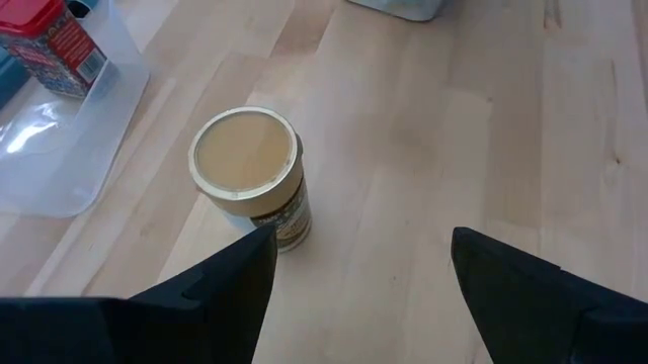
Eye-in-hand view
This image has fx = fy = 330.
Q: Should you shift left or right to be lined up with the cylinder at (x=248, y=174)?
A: left
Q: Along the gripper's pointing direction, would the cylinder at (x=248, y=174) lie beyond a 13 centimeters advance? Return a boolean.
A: false
